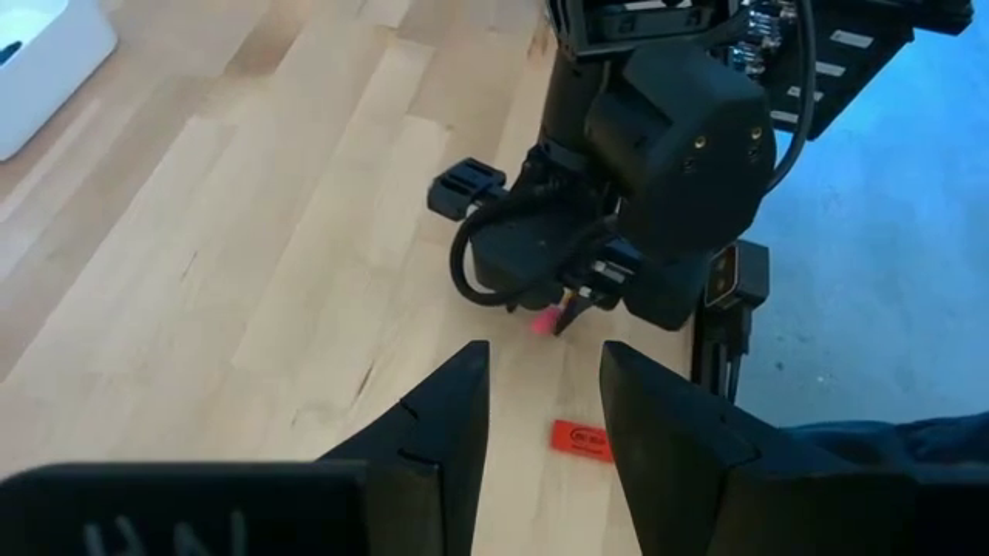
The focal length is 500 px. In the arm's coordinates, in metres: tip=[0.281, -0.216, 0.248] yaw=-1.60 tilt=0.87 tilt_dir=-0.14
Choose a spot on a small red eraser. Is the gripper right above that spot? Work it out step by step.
Small red eraser: at (578, 439)
Where the gripper would land: (469, 498)
Error right in the image: about 0.074 m
Error up in the image: about 0.038 m
Image right, in the arm's axes = (cos(yaw), sin(yaw)) = (cos(-1.60), sin(-1.60)) = (-0.029, -1.000)
Image up, in the arm's axes = (-sin(yaw), cos(yaw)) = (1.000, -0.029)
Move = error right * image right + error up * image up = 0.074 * (-0.029, -1.000) + 0.038 * (1.000, -0.029) = (0.036, -0.075) m
New position = tip + move = (0.281, -0.216) + (0.036, -0.075) = (0.317, -0.291) m
Distance to move = sqrt(0.036^2 + (-0.075)^2) = 0.083 m
Lined up (within 0.02 m)? 0.083 >= 0.02, so no
